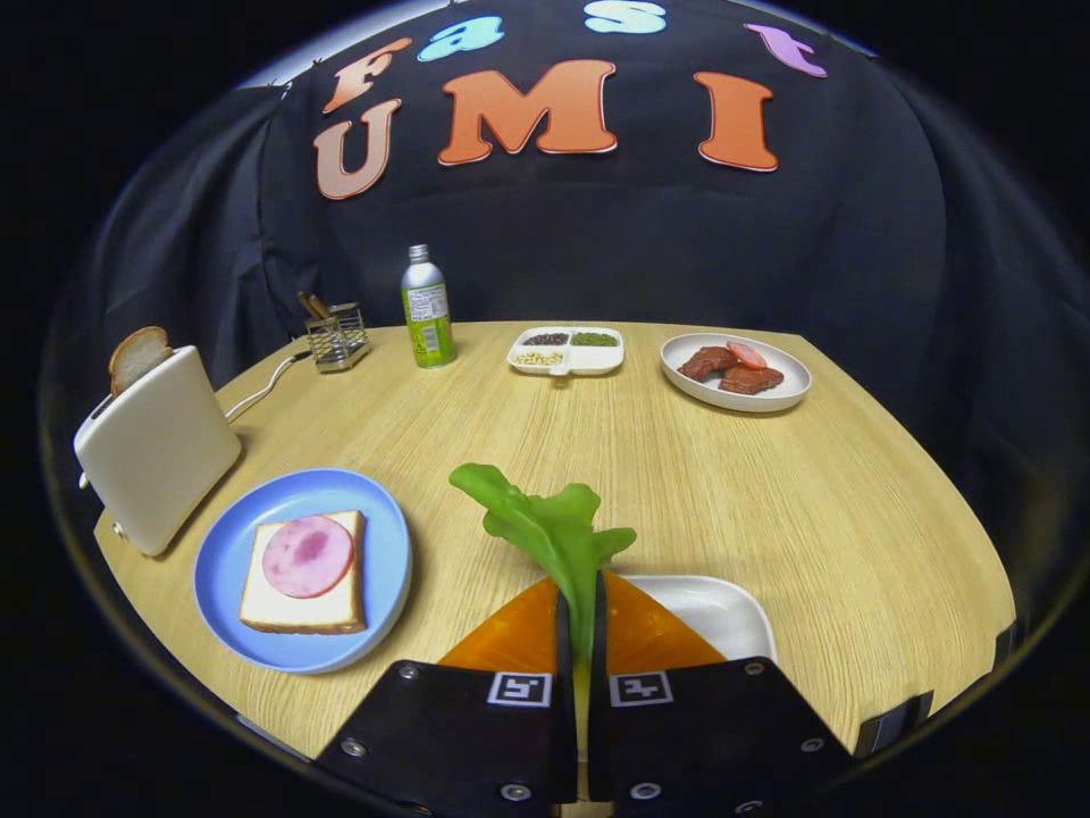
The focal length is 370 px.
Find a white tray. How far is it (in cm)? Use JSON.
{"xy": [586, 359], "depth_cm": 49.9}
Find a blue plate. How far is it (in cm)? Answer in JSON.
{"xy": [318, 490], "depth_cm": 24.8}
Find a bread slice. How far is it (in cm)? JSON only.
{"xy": [333, 609], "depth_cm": 15.1}
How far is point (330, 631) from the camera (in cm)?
14.5
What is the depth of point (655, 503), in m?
0.277
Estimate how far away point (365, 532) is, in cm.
22.3
